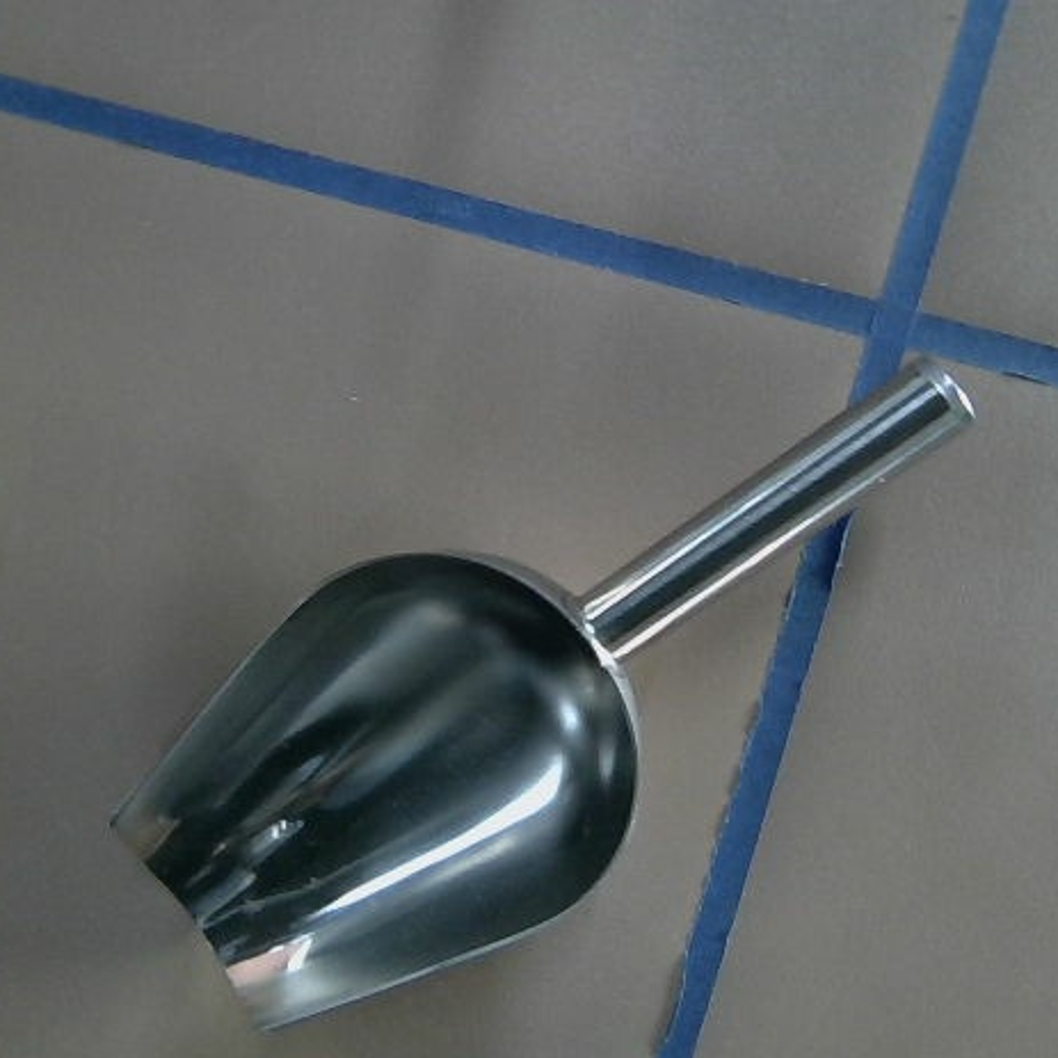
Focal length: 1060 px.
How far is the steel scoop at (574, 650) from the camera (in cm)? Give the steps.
Actual size ~ 23.6 cm
Endpoints: (201, 928), (945, 375)
Size in the image = sqrt((945 - 201)**2 + (928 - 375)**2) = 927 px
Depth = focal length * actual size / size in the image = 1060 * 23.6 / 927 = 27.0 cm
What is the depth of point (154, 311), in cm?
29.5
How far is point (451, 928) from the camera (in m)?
0.266
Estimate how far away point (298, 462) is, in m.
0.293
